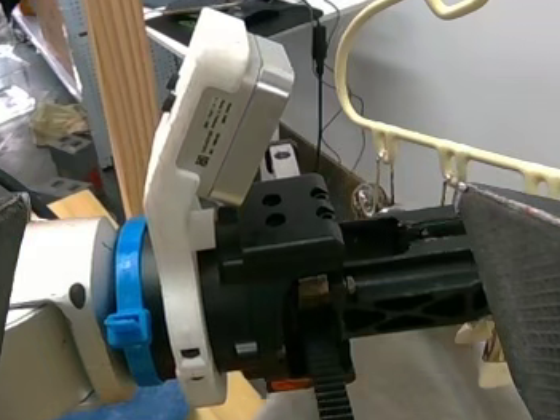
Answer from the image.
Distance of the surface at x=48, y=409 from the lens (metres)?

Maybe 0.185 m.

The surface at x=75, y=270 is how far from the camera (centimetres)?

Estimated at 17.9 cm.

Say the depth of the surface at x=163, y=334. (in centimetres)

The camera is 18.6 cm from the surface at x=163, y=334.

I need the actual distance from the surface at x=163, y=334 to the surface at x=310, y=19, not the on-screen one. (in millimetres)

Roughly 1028 mm.

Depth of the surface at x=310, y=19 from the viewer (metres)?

It's 1.135 m away.

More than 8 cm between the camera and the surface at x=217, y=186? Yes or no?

Yes

